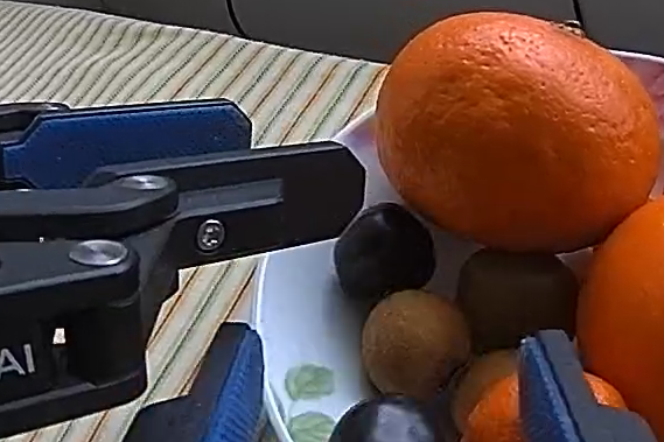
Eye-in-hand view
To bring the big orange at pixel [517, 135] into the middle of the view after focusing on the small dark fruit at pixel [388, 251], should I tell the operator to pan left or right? Right.
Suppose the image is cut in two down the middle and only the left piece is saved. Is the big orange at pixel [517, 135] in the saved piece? No.
